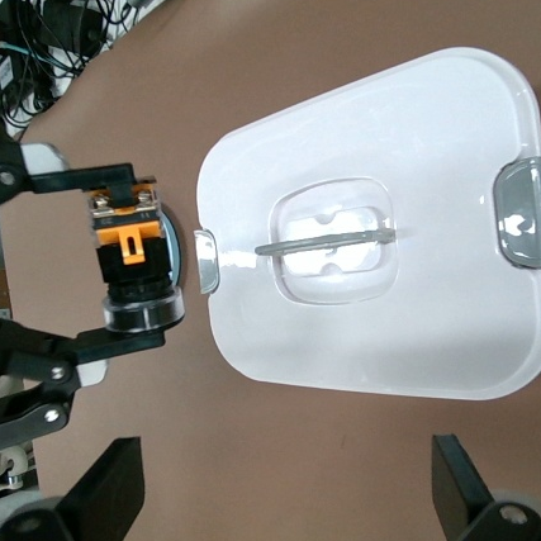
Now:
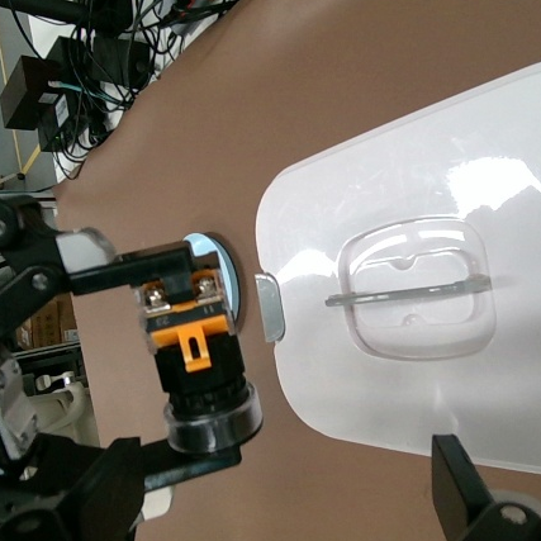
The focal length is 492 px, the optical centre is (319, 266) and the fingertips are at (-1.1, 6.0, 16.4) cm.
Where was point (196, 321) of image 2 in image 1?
[134, 224]
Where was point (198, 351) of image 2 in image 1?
[134, 249]
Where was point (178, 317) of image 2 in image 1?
[119, 219]
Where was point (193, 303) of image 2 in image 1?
[132, 209]
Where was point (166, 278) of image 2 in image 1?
[112, 186]
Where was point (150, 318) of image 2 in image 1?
[96, 218]
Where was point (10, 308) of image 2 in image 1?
out of view
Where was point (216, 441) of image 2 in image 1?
[144, 323]
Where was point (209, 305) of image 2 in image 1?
[146, 212]
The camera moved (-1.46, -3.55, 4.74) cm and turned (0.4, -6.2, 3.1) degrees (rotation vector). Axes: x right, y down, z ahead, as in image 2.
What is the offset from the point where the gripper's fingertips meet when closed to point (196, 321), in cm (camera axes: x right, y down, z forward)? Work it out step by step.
Same point in image 1: (134, 224)
Lens distortion: small
Corrected for the turn = (134, 224) rotated by (-0.4, 6.2, -3.1) degrees = (191, 237)
Shift in y = 237 - 321 = -84 px
Pixels from centre = 237 - 266 = -29 px
Depth = (focal length · move down - pixels from centre · move ahead) / shift = (492 · (-3.55) - (-29) · 4.74) / (-84) = (-1746.6 - (-137.46)) / (-84) = -1609.14 / (-84) = 19.2 cm
Right of the camera = (x - centre x) · depth / focal length = (196 - 319) · 19.2 / 492 = -4.8 cm
Down from the camera = (y - centre y) · depth / focal length = (321 - 266) · 19.2 / 492 = 2.1 cm
Offset = (right, down, depth) - fingertips = (-4.8, 2.1, 19.2) - (-1.1, 6.0, 16.4) = (-3.7, -3.9, 2.8) cm
Between the fingers? no
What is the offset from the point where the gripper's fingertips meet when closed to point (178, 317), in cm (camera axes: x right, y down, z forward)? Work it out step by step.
Same point in image 1: (119, 219)
Lens distortion: small
Corrected for the turn = (119, 219) rotated by (-0.4, 6.2, -3.1) degrees = (177, 233)
Shift in y = 233 - 317 = -84 px
Pixels from centre = 233 - 266 = -33 px
Depth = (focal length · move down - pixels from centre · move ahead) / shift = (492 · (-3.55) - (-33) · 4.74) / (-84) = (-1746.6 - (-156.42)) / (-84) = -1590.18 / (-84) = 18.9 cm
Right of the camera = (x - centre x) · depth / focal length = (178 - 319) · 18.9 / 492 = -5.4 cm
Down from the camera = (y - centre y) · depth / focal length = (317 - 266) · 18.9 / 492 = 2.0 cm
Offset = (right, down, depth) - fingertips = (-5.4, 2.0, 18.9) - (-1.1, 6.0, 16.4) = (-4.3, -4.0, 2.5) cm
Between the fingers? no
